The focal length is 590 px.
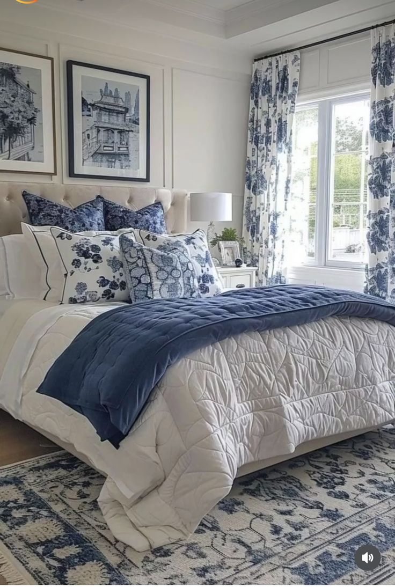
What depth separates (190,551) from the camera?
1940 mm

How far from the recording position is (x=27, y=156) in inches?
161

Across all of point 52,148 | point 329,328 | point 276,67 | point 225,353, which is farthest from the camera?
point 276,67

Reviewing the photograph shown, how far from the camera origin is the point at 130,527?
2043 mm

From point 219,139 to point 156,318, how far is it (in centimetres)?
330

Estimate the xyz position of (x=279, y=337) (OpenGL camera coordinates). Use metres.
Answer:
(0.35, -0.19, -2.51)

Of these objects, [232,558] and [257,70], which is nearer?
[232,558]

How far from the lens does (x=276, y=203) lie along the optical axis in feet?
17.4

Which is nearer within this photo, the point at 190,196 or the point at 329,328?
the point at 329,328

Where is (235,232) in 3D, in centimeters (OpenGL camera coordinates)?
(33, 54, -511)

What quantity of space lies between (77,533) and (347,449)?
4.55 feet

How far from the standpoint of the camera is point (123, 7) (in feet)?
14.2

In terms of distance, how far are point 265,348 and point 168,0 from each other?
10.6 ft

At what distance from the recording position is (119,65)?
4.54 meters

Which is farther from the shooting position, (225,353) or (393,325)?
(393,325)

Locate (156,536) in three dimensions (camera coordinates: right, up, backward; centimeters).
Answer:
(-14, -83, -200)

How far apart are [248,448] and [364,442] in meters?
0.94

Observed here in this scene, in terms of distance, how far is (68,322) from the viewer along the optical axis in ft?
9.14

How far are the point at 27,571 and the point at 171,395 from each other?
2.38ft

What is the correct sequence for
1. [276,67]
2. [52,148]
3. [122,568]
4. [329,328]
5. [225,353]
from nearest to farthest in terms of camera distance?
[122,568] < [225,353] < [329,328] < [52,148] < [276,67]

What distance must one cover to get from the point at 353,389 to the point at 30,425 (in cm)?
157

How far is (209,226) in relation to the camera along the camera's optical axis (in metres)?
5.14

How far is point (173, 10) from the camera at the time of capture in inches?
181
